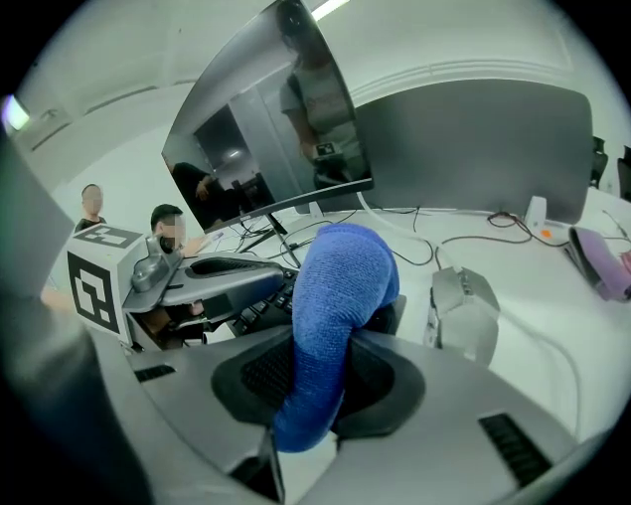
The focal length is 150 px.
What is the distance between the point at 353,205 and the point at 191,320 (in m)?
0.420

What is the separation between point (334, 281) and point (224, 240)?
0.890m

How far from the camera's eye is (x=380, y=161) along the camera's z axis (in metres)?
0.280

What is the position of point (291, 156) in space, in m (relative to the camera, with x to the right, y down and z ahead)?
(-0.041, -0.164, 0.230)

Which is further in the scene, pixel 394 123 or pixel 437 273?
pixel 394 123

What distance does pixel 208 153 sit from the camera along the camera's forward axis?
286mm

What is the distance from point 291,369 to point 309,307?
0.043 meters

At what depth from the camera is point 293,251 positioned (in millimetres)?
342

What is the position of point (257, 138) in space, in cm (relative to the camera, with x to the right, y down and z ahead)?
(-10.7, -20.9, 22.9)

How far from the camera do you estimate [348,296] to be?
77 mm

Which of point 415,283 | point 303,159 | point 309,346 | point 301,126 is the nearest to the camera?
point 309,346

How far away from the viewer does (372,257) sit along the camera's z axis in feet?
0.290

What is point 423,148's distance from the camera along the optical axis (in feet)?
0.686

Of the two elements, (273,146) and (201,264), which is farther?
(273,146)

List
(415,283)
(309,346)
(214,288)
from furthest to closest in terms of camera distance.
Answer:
(415,283) → (214,288) → (309,346)

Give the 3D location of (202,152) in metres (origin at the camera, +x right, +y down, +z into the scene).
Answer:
(-0.290, -0.254, 0.289)

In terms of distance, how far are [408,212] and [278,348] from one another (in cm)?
35.1

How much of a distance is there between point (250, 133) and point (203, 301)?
11.49 inches

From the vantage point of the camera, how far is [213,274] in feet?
0.386

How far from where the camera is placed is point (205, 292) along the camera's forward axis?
0.099 meters

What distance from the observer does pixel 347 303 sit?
0.075m

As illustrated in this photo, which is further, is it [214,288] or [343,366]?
[214,288]

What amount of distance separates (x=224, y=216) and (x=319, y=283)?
445 millimetres
